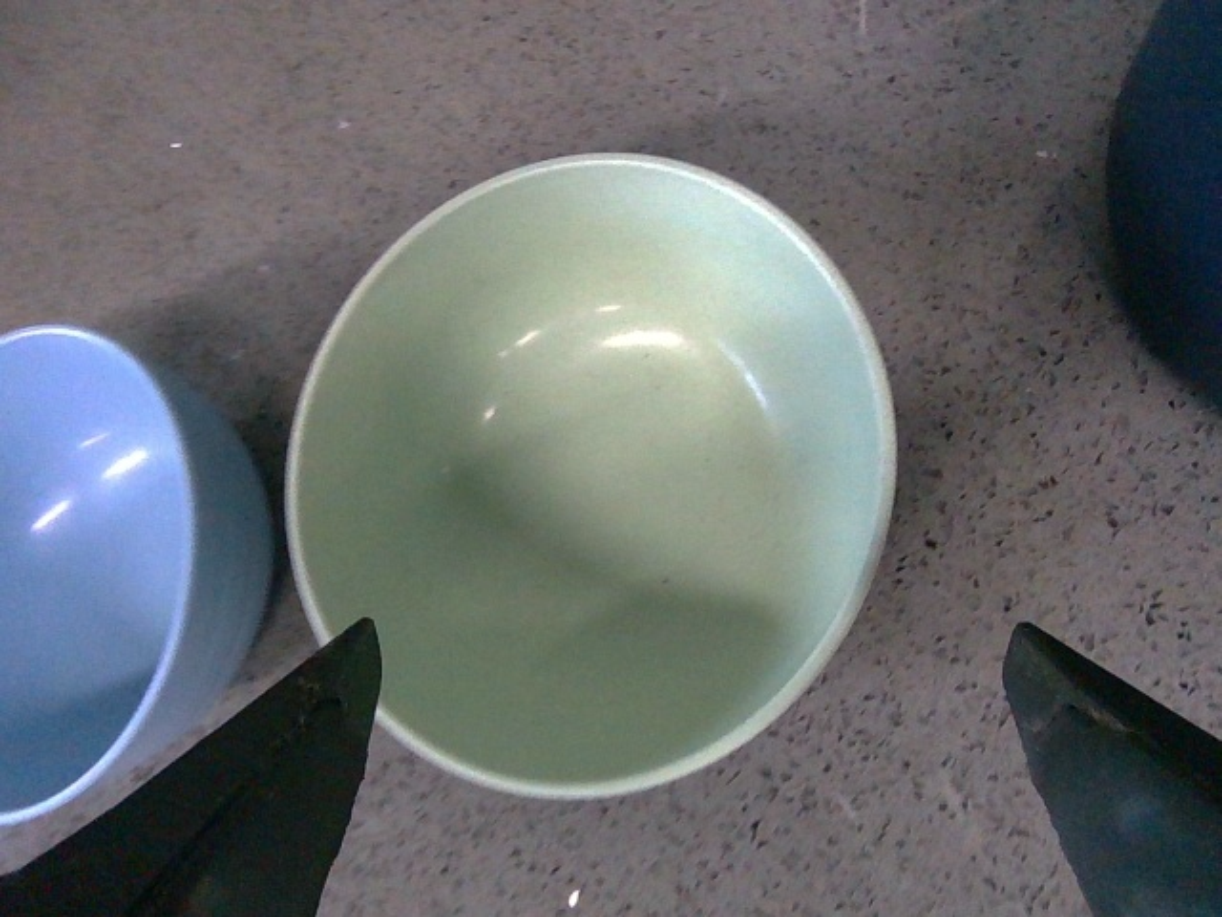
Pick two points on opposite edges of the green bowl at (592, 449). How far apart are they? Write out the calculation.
True span ≈ 12.9 cm
Edge pixels: (412, 230), (773, 719)
Span in pixels = √((773 − 412)² + (719 − 230)²) = 608 px
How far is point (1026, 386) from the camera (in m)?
0.18
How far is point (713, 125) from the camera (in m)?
0.22
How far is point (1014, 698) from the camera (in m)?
0.10
